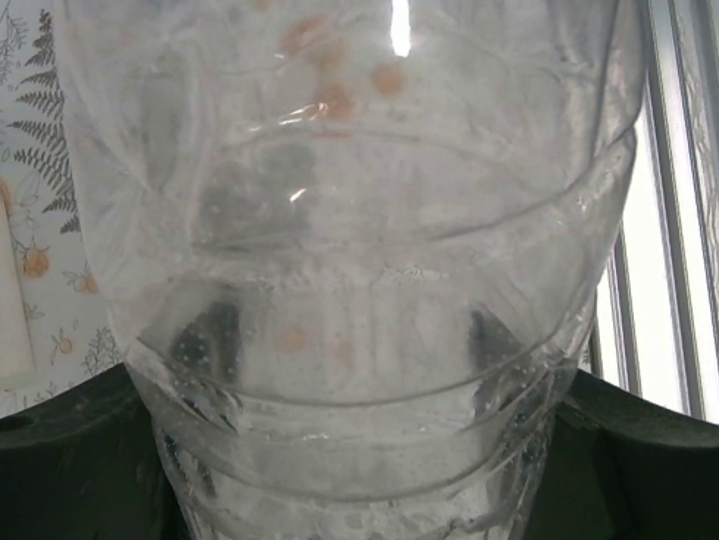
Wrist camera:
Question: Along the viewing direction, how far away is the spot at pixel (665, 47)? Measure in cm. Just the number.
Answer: 32.2

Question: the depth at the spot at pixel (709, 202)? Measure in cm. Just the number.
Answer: 31.1

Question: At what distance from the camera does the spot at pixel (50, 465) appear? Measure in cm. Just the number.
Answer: 6.1

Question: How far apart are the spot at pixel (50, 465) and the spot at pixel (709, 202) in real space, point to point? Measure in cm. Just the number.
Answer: 33.9

